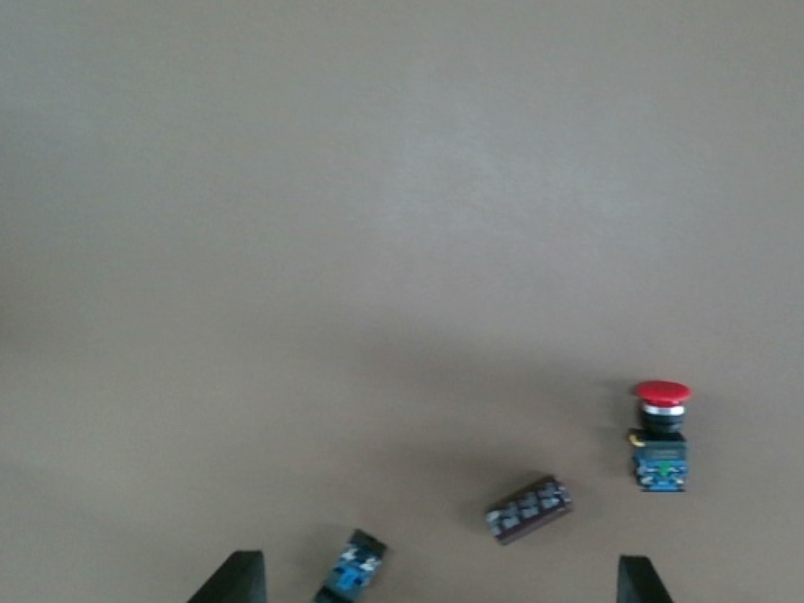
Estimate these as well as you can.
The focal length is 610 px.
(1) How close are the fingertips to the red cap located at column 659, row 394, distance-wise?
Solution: 0.314 m
